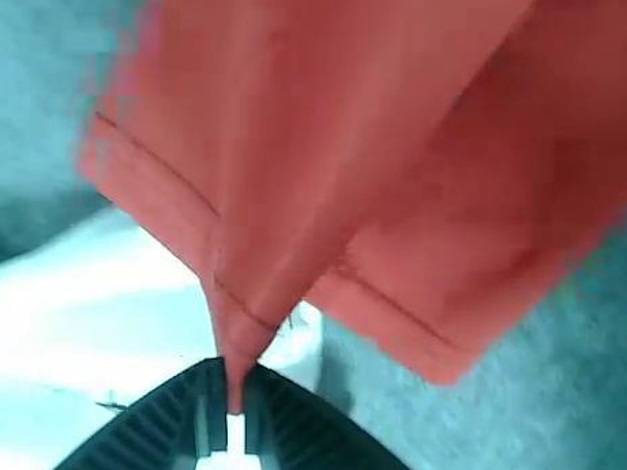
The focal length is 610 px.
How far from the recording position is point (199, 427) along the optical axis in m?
0.115

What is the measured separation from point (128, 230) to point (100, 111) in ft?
0.136

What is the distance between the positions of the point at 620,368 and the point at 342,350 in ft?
0.319

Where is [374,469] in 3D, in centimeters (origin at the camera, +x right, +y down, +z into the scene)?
(0.9, 3.7, 9.5)

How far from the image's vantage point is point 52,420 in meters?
0.194

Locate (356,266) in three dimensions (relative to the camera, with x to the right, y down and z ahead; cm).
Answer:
(1.4, 1.0, 20.0)

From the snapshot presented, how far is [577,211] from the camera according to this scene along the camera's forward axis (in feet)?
0.637

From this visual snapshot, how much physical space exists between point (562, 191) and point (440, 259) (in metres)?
0.041

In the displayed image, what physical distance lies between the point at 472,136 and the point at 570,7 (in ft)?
0.135

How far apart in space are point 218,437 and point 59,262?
0.104 meters

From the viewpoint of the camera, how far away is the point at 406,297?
201 mm

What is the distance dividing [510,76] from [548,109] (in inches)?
0.60

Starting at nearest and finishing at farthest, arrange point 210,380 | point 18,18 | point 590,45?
point 210,380 < point 590,45 < point 18,18

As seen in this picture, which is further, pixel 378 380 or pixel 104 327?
pixel 378 380

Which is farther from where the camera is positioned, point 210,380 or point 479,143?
point 479,143

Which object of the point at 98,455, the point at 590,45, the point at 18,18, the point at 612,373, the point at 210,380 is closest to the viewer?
the point at 98,455

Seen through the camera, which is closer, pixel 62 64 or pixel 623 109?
pixel 623 109

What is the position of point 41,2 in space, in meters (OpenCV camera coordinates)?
(-0.089, -0.077, 0.202)

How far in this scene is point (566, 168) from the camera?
7.53 inches

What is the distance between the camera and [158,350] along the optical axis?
0.195 meters

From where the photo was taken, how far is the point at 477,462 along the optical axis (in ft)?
0.778

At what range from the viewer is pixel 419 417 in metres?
0.233

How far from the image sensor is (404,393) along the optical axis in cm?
23.1
